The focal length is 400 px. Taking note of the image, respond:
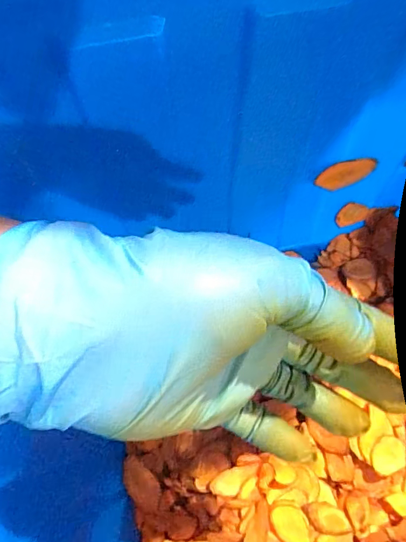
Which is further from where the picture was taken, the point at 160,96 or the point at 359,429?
the point at 160,96

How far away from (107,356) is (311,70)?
0.997 feet

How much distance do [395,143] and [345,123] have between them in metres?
0.079

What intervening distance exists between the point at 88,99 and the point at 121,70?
3.8 centimetres

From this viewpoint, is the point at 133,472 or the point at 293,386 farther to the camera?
the point at 133,472

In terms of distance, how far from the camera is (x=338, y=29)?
28.9 cm

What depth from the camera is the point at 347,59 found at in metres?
0.318

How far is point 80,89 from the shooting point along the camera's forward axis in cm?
29.6

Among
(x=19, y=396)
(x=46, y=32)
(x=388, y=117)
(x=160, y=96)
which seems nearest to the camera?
(x=19, y=396)

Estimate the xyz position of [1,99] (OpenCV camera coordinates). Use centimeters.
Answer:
(-14.2, -12.1, 28.2)

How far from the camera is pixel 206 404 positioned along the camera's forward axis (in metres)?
0.153

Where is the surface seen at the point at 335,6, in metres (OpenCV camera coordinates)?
(0.089, -0.178, 0.270)

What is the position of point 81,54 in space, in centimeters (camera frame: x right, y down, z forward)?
(-8.2, -14.6, 27.0)

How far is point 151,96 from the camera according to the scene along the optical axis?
12.41 inches

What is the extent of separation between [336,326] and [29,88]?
0.269m

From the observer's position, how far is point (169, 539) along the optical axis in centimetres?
44.8

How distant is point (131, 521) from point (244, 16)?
0.497 meters

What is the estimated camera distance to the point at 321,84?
0.340 m

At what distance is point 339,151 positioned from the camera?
42.6 centimetres

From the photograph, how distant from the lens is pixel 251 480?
16.21 inches

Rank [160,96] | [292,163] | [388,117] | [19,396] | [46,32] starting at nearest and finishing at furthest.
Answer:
[19,396], [46,32], [160,96], [388,117], [292,163]

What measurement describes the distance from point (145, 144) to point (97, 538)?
1.187 ft

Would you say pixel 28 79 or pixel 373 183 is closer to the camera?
pixel 28 79
